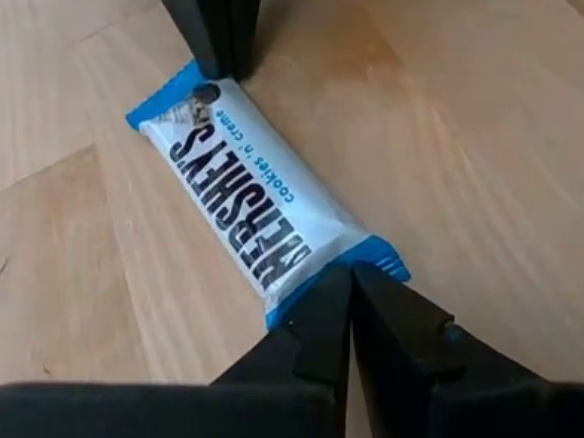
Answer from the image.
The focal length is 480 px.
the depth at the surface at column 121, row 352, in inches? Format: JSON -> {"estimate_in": 4.8}
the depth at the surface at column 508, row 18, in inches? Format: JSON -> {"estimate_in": 5.0}
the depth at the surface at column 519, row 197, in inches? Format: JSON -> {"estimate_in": 4.3}
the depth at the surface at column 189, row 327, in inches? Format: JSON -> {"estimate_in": 4.7}
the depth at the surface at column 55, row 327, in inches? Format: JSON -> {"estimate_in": 5.1}
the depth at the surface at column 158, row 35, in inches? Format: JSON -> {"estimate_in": 6.4}
